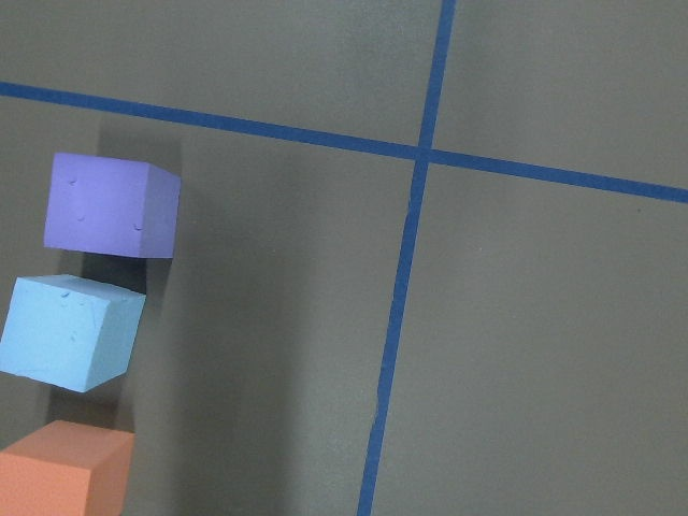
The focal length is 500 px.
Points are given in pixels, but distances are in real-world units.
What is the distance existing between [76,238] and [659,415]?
0.43 meters

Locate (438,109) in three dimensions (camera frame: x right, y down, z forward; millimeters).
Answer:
(71, -111, 371)

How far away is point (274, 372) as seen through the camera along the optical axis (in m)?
0.37

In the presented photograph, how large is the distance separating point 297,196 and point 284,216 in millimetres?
18

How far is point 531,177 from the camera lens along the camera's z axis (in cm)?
37.1

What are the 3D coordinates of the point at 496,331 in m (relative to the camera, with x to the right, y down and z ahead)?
(0.115, 0.055, 0.373)

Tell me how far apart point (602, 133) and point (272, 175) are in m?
0.25

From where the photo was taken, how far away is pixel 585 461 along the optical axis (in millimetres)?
373

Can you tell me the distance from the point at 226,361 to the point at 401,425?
0.14 metres

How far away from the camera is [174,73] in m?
0.37

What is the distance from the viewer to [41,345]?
0.30 meters

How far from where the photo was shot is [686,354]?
37.3 centimetres

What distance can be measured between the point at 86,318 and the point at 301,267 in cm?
14.6

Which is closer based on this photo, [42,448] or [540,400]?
[42,448]

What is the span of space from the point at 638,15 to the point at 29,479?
52.4 cm

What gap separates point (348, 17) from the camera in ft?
1.22

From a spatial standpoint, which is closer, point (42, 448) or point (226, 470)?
point (42, 448)

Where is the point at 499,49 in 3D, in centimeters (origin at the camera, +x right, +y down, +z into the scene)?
(11.7, -15.5, 37.1)

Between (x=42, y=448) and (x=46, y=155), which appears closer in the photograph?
(x=42, y=448)

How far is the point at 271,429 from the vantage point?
37.2cm

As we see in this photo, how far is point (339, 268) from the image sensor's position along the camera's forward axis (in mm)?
372
